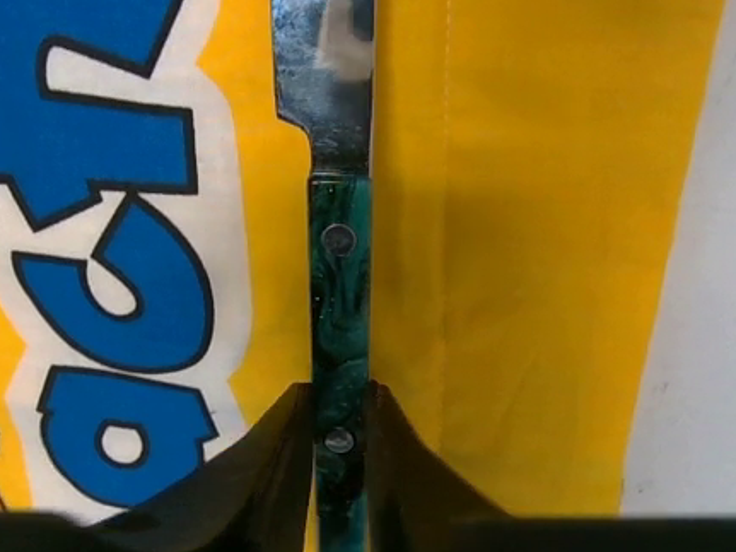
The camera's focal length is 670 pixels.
**Camera distance of the knife at <338, 264>?**
13.0 centimetres

**Of point <473, 252> and point <431, 486>, is the latter farther from the camera?**
no

**I'd like the distance from the camera to the cloth at <555, 212>.**
13.7 centimetres

**How far are the knife at <338, 264> and the cloth at <555, 212> from each other?**
4.5 centimetres

**distance camera point <477, 310>**
14.8 centimetres

